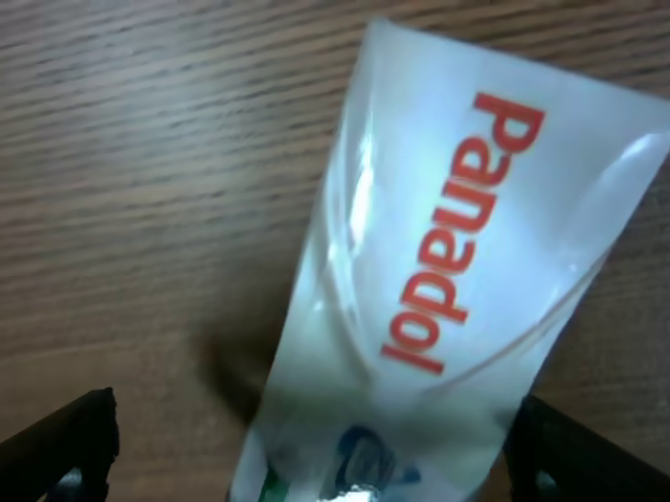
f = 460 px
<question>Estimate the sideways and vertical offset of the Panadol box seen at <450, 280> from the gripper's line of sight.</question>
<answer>0.025 metres to the right / 0.033 metres up</answer>
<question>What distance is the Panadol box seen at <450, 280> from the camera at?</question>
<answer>0.079 metres</answer>
